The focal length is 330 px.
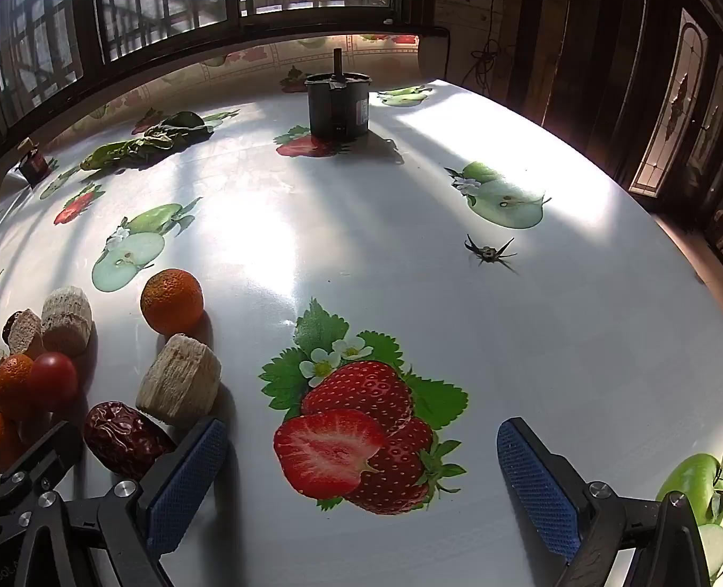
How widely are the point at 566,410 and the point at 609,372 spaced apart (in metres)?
0.036

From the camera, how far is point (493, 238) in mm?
183

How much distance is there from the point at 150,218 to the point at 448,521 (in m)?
0.263

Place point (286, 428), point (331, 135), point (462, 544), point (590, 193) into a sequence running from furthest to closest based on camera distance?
point (331, 135)
point (590, 193)
point (286, 428)
point (462, 544)

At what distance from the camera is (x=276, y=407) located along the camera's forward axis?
0.115 metres

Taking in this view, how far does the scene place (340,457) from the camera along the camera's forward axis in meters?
0.102

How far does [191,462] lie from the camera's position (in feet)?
0.250

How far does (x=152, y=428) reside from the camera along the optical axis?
0.091m

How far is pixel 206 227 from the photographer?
0.633 ft

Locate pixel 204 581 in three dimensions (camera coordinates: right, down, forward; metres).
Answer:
(-0.054, 0.096, 0.068)

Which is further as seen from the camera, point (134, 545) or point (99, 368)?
point (99, 368)

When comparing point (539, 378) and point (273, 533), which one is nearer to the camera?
point (273, 533)

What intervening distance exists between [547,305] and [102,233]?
1.031 ft

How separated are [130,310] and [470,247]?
193 millimetres

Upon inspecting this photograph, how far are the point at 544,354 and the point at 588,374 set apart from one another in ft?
0.083

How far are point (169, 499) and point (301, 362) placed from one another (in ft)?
0.249

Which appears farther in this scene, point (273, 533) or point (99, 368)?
point (99, 368)

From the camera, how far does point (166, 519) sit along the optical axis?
5.6 cm

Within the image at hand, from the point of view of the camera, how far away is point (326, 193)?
21.4cm

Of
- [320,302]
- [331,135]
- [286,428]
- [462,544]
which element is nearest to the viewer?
[462,544]

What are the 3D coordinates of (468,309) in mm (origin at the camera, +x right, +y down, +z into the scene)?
(50, 7, 147)

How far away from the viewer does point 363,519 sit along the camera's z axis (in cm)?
8.8

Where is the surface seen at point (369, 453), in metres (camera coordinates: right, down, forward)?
(0.003, 0.055, 0.103)
